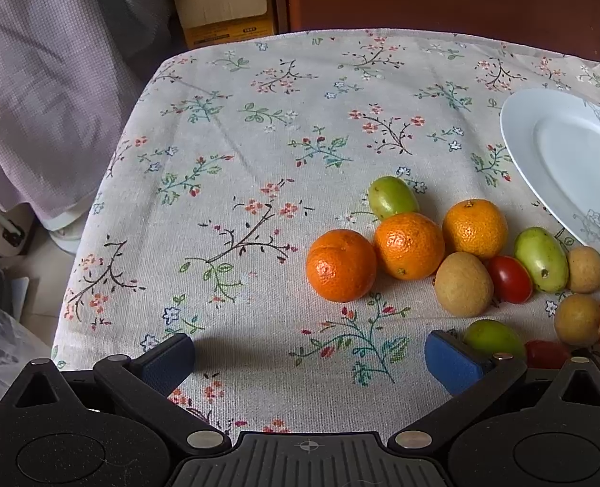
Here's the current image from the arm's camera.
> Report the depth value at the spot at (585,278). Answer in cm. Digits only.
13.8
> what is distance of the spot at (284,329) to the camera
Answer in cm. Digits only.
15.6
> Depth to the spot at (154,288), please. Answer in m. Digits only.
0.171
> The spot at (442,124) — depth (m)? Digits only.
0.230
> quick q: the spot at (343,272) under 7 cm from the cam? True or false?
false
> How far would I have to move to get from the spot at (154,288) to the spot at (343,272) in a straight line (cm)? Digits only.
9.7
